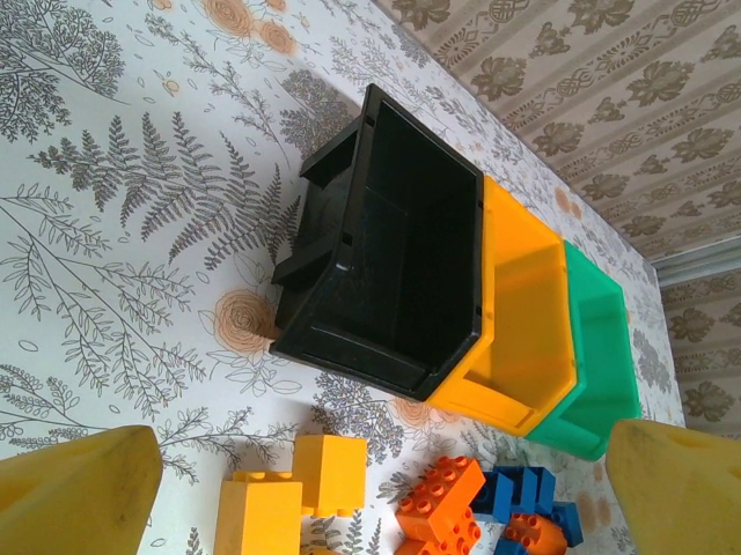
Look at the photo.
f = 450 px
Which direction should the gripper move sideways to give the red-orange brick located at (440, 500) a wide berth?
left
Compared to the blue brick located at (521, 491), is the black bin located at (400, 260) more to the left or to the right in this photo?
left
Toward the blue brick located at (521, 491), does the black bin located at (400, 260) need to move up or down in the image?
down
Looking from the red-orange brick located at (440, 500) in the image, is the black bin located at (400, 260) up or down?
up
